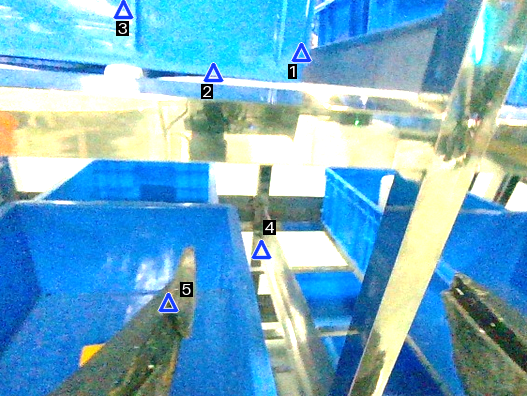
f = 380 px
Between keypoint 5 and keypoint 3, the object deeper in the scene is keypoint 3.
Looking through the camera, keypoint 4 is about 90.4 cm away.
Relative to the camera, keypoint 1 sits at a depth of 27.2 cm.
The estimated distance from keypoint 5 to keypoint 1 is 23.2 cm.
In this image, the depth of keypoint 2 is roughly 26.0 cm.
